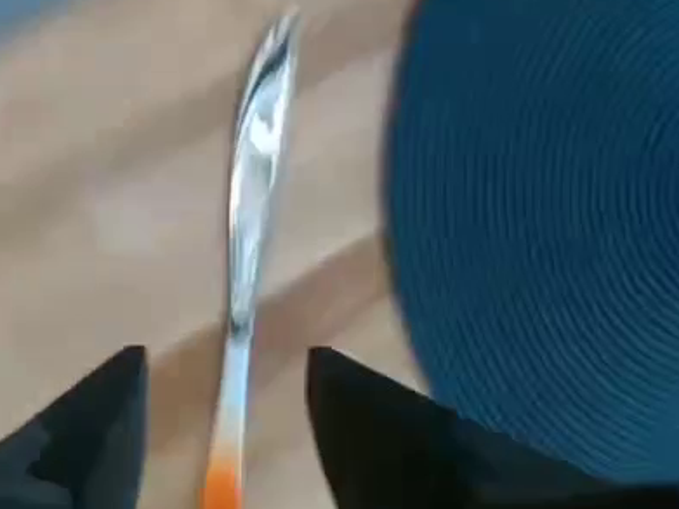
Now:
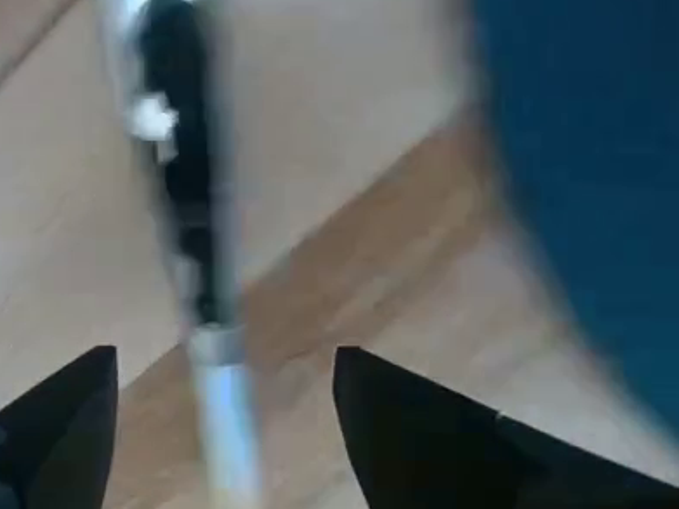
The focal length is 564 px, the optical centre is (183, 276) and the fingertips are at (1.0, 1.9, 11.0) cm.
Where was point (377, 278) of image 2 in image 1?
[328, 310]
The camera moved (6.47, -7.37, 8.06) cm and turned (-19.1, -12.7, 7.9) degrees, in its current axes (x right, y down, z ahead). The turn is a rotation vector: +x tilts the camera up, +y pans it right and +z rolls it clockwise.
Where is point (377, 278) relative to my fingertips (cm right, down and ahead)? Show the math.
Same point in image 1: (328, 310)
Lens distortion: small
Corrected for the turn = (328, 310) rotated by (19.1, 12.7, -7.9) degrees = (473, 79)
Parallax in y = 79 - 278 = -199 px
Pixels from centre = 79 - 276 = -197 px
Depth = (focal length × move down - pixels from centre × move ahead) / parallax = (564 × (-7.37) - (-197) × 8.06) / (-199) = (-4156.68 - (-1587.82)) / (-199) = -2568.86 / (-199) = 12.9 cm
Right of the camera = (x - centre x) × depth / focal length = (377 - 183) × 12.9 / 564 = 4.4 cm
Down from the camera = (y - centre y) × depth / focal length = (278 - 276) × 12.9 / 564 = 0.0 cm
From the fingertips = (right, down, depth) - fingertips = (4.4, 0.0, 12.9) - (1.0, 1.9, 11.0) = (3.4, -1.9, 1.9) cm
Between the fingers? no
